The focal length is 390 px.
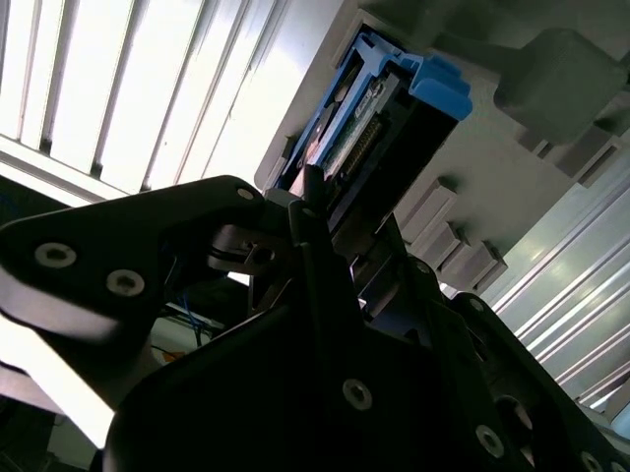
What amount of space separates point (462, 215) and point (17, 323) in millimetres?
287

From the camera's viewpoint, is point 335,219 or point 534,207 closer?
point 335,219

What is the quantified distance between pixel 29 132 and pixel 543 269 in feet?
1.403

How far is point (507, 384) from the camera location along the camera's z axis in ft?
0.332

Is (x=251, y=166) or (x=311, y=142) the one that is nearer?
(x=311, y=142)

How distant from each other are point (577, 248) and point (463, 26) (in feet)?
0.667

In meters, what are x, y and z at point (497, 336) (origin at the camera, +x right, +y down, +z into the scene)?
(0.052, 0.029, 0.109)

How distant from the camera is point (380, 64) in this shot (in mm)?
148

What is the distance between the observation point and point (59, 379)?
2.61 inches

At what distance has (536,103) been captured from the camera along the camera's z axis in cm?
12.6

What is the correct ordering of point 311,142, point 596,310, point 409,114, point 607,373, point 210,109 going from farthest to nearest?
point 607,373
point 596,310
point 210,109
point 311,142
point 409,114

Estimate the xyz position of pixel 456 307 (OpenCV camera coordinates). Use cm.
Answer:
(4.4, 2.3, 12.0)

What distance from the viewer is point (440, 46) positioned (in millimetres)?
238

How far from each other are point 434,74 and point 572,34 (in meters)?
0.048

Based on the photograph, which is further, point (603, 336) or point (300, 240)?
point (603, 336)

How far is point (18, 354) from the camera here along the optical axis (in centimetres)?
7.0

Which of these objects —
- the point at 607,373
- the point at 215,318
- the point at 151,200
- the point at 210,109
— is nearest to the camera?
the point at 151,200

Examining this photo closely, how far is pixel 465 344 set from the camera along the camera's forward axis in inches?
3.54

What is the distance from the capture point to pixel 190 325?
4.210ft

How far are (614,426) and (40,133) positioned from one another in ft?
1.861

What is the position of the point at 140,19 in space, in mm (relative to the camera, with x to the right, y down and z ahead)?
(-113, -139, 250)

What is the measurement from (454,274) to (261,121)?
0.195 metres

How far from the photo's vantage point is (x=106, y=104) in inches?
11.00
